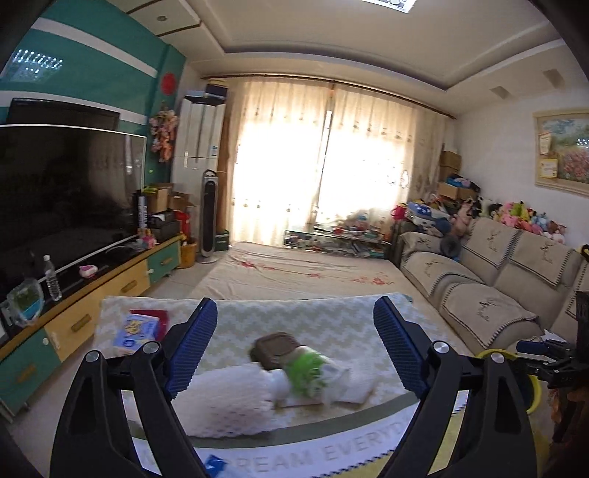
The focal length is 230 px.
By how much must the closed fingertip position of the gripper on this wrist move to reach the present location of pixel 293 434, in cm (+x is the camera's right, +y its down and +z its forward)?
(0.3, 17.5, 5.2)

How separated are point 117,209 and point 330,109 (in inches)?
99.58

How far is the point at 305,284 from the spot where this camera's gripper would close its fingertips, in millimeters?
1622

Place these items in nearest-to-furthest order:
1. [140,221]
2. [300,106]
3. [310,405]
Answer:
[310,405] < [140,221] < [300,106]

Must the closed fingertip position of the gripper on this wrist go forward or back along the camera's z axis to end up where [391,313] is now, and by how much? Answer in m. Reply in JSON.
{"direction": "back", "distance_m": 0.040}

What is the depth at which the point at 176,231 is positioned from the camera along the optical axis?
6.244 feet

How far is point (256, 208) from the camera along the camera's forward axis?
110.25 inches

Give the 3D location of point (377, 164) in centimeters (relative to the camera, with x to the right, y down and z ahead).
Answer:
(108.7, -99.3, 260.4)

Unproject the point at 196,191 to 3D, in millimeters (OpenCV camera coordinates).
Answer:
(-1006, -540, 2212)

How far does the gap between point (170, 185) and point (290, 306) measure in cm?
197.8

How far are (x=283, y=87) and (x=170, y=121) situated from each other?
4.727ft

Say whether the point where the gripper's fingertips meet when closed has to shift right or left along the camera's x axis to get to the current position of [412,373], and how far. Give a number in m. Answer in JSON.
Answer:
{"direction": "right", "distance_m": 0.044}

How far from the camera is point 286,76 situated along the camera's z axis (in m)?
2.302

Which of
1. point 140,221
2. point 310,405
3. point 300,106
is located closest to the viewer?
point 310,405

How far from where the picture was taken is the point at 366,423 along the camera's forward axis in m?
0.196

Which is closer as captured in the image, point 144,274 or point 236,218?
point 144,274

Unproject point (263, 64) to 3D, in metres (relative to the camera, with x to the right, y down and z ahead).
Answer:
(-0.330, -2.114, 2.058)

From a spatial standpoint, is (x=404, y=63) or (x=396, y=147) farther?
(x=396, y=147)

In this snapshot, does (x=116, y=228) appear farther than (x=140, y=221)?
No

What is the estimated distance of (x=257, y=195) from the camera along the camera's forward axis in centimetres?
276.7

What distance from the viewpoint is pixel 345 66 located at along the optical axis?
6.288 feet

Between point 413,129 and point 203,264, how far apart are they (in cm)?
305.9

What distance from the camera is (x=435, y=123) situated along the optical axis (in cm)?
233.8

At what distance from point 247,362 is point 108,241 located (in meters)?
1.640

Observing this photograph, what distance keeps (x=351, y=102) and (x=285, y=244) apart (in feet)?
6.487

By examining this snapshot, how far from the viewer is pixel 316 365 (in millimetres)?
234

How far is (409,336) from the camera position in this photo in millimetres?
75
